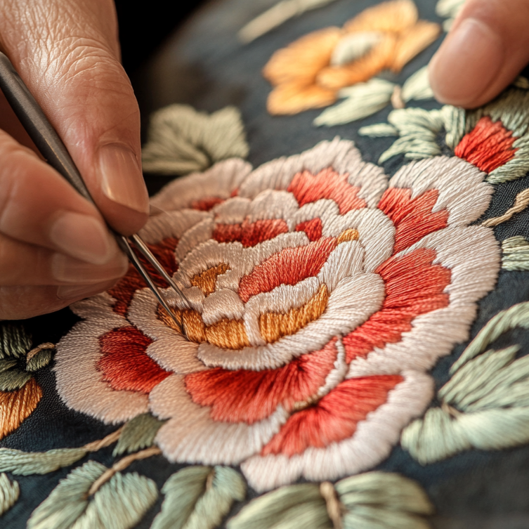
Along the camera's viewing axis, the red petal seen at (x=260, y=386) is 19.4 centimetres out.
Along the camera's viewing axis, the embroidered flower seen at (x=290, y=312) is 20.5 centimetres out.
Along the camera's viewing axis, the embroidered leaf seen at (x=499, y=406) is 17.0 centimetres out.
